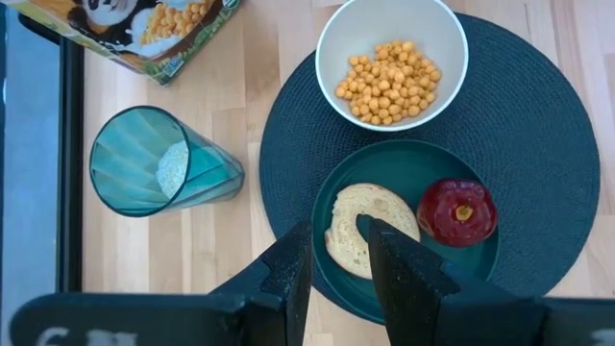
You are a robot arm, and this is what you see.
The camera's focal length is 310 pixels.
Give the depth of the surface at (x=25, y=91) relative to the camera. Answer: 44.4 centimetres
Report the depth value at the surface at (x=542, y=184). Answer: 34.3 centimetres
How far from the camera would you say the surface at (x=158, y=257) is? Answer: 40.4 centimetres
